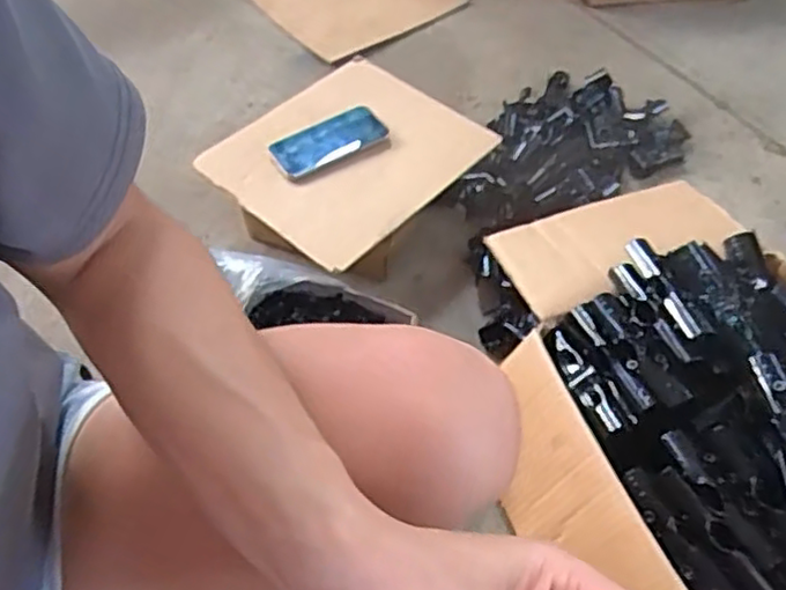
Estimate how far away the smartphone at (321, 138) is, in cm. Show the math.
Opposite edges: (277, 166), (379, 119)
True size parallel to the image plane ≈ 14.1 cm
Size in pixels = √((379 - 277)² + (166 - 119)²) = 112 px
Focal length ≈ 750 px
Depth = focal length · true size / size in pixels = 750 · 14.1 / 112 = 94.4 cm
